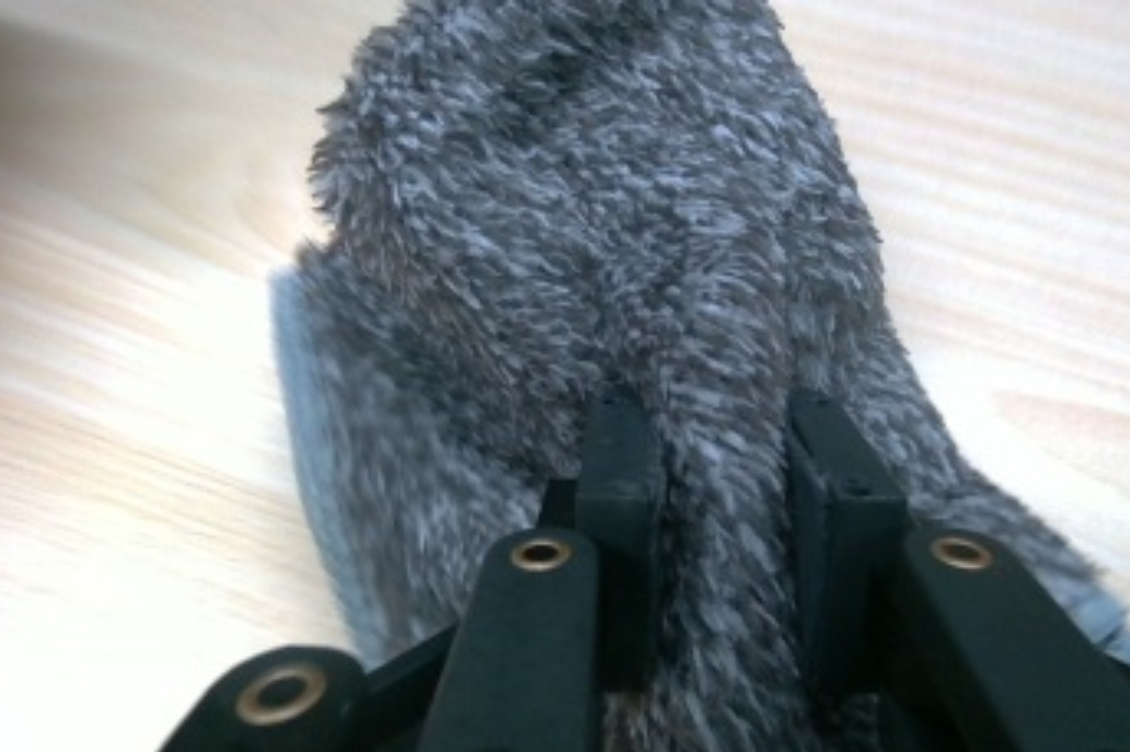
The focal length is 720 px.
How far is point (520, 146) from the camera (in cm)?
10.5
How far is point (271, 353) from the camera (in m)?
0.140
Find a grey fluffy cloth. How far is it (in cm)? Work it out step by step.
Position in the image: (589, 195)
Opposite edges: (337, 578), (878, 261)
Size in the image = sqrt((878 - 337)^2 + (578 - 261)^2) = 627 px
Real size: about 9.0 cm
Distance from the camera = focal length * real size / size in the image = 720 * 9.0 / 627 = 10.3 cm
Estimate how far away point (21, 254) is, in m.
0.148
